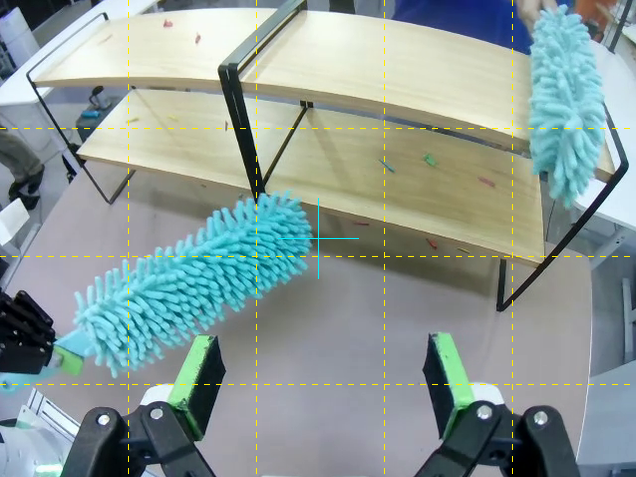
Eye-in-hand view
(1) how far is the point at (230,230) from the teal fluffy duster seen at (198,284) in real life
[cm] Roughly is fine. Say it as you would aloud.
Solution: seven centimetres
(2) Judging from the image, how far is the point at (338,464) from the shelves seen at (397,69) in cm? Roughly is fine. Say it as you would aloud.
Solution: fifty-one centimetres
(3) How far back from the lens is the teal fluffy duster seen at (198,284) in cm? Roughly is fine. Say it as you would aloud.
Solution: thirty-five centimetres
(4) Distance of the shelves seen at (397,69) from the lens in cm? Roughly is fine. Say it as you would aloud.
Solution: thirty-four centimetres
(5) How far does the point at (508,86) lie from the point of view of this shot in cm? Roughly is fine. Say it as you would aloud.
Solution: thirty-three centimetres
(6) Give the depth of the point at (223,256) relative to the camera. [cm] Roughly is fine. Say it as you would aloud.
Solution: thirty-six centimetres
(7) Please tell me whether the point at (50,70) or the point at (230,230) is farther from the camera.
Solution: the point at (50,70)
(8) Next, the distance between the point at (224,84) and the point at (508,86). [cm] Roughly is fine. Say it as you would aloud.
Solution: thirty centimetres
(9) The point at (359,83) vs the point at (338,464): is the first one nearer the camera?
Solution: yep
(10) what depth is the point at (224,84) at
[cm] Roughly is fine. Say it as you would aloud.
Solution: thirty-four centimetres
